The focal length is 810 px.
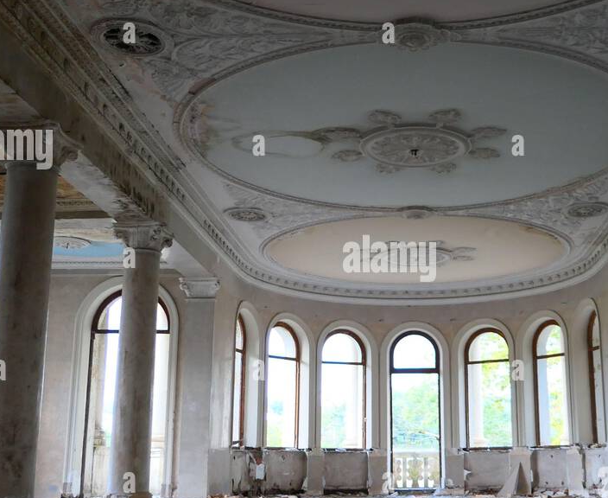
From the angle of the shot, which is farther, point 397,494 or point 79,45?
point 397,494

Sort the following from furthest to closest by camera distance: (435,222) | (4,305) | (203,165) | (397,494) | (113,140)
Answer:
(397,494)
(435,222)
(203,165)
(113,140)
(4,305)

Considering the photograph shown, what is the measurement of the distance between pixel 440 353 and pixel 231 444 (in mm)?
6686

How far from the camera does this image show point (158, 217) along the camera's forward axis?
12.3m

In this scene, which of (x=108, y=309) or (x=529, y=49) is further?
(x=108, y=309)

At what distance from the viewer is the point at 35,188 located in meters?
8.81

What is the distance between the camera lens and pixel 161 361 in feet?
61.8

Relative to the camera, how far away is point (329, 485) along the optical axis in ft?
65.1

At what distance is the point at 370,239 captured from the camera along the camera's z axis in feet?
55.6

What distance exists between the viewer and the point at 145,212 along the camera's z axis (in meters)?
11.7

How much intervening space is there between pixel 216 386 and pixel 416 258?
5356 mm

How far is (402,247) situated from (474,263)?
217cm

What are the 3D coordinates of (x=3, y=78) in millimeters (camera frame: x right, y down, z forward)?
(-2679, -1518, 7696)

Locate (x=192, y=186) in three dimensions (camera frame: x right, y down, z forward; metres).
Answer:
(-1.78, -1.00, 13.39)

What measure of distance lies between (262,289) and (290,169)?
7316mm

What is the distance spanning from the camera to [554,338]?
65.0 ft

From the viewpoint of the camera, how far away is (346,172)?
12779 millimetres

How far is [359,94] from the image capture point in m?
10.0

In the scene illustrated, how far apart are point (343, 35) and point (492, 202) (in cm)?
635

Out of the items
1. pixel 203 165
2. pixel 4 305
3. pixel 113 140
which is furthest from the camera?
pixel 203 165

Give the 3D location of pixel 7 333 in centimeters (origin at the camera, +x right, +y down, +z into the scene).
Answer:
(-293, 85, 834)

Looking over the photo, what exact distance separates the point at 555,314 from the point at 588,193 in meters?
6.49

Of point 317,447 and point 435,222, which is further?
point 317,447
